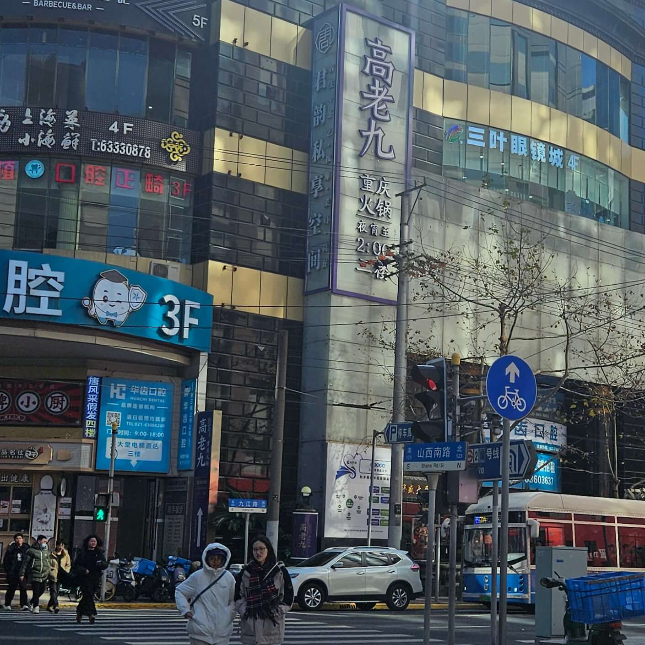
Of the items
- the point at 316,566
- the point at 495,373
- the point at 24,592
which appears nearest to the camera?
the point at 495,373

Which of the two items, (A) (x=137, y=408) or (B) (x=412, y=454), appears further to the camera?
(A) (x=137, y=408)

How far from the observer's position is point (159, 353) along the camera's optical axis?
3745cm

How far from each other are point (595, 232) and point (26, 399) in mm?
26224

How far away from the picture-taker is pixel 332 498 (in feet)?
130

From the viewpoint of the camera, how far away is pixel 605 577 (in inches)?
621

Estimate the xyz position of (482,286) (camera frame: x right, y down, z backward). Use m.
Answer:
(6.27, -1.40, -45.71)

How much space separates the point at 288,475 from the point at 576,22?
25.8 meters

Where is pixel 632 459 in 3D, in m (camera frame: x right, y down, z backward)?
(14.22, 6.30, -52.75)

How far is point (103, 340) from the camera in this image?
36.0m

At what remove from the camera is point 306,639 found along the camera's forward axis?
66.8ft

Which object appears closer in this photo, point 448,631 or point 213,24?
point 448,631

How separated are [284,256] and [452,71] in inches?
487

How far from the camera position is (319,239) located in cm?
4125

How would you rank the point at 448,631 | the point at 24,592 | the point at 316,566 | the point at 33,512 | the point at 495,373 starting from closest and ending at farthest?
the point at 495,373, the point at 448,631, the point at 24,592, the point at 316,566, the point at 33,512

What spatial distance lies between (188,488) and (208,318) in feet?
18.2

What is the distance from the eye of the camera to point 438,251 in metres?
45.2

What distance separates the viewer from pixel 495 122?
4884cm

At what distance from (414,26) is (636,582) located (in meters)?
35.5

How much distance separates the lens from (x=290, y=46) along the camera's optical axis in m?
43.2

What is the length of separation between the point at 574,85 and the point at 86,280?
1043 inches

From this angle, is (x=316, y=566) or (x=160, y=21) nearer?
(x=316, y=566)

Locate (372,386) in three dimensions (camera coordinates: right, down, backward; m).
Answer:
(1.80, 2.27, -41.52)
